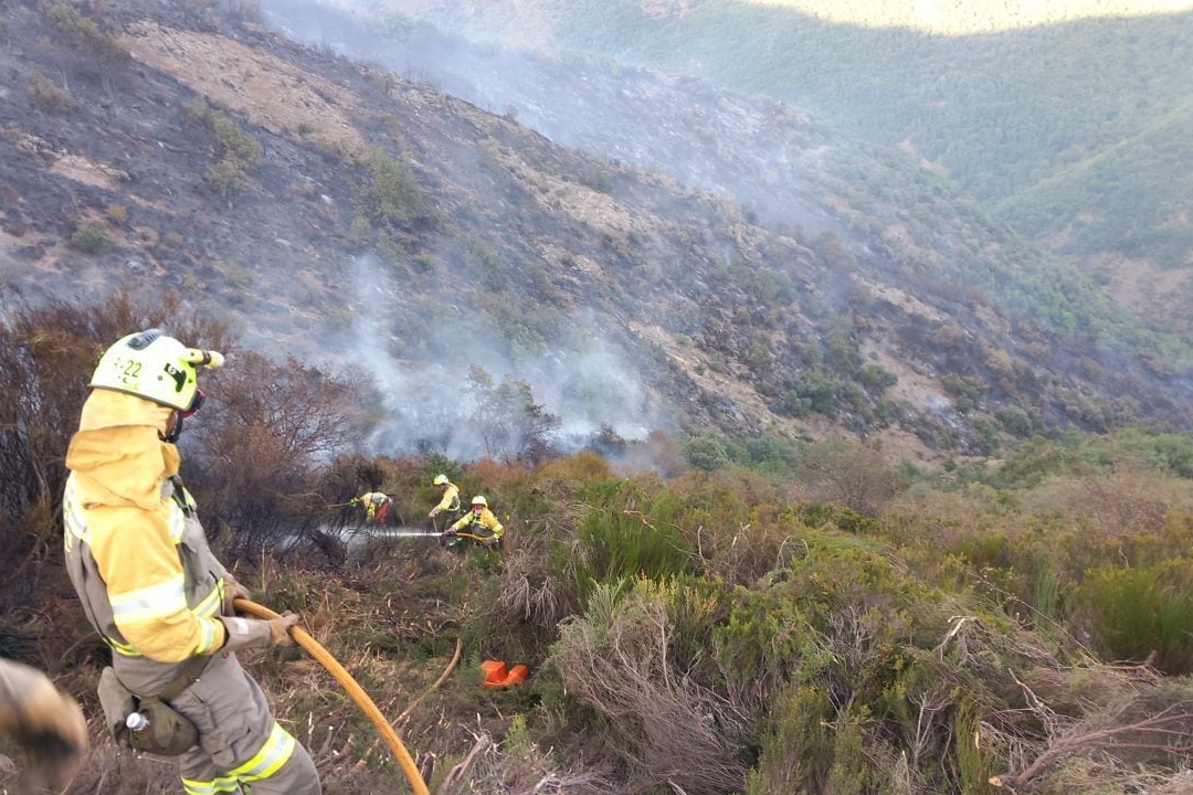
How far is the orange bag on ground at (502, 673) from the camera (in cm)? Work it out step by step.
Edges: (481, 672), (529, 672)
Actual size ≈ 26.9 cm
Size in the image = 529 − 481 = 48 px
Focal length ≈ 740 px
Distance = focal length × actual size / size in the image = 740 × 26.9 / 48 = 414.7 cm
